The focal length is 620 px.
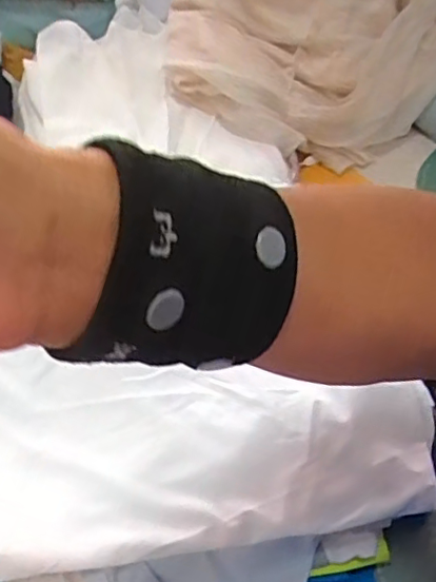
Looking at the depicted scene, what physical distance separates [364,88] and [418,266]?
559 mm

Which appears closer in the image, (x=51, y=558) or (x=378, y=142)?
(x=51, y=558)

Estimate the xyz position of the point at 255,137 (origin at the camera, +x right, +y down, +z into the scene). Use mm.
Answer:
(42, -164, 714)

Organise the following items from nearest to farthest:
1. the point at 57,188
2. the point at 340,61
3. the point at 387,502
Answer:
1. the point at 57,188
2. the point at 387,502
3. the point at 340,61

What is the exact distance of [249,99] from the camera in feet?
2.287

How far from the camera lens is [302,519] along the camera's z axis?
1.309 feet

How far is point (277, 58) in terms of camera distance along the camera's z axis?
73.1cm

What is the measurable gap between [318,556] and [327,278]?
0.308 meters

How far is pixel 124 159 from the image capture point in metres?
0.153

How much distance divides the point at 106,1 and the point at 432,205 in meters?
0.679

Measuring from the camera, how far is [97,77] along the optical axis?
0.719 meters

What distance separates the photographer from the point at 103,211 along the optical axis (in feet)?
0.486

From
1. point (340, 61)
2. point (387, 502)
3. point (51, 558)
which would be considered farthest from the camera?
point (340, 61)

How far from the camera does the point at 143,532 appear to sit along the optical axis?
38.5 centimetres

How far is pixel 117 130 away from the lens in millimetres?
686

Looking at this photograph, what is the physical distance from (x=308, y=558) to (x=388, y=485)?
0.085 m

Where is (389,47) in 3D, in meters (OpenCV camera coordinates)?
(0.194, -0.269, 0.746)

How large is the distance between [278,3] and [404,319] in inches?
22.93

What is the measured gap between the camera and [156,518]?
15.39 inches

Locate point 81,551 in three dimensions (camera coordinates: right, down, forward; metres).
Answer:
(-0.086, 0.164, 0.372)

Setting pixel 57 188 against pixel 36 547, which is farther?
pixel 36 547

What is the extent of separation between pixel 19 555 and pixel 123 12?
64.1cm

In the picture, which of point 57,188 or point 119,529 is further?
point 119,529
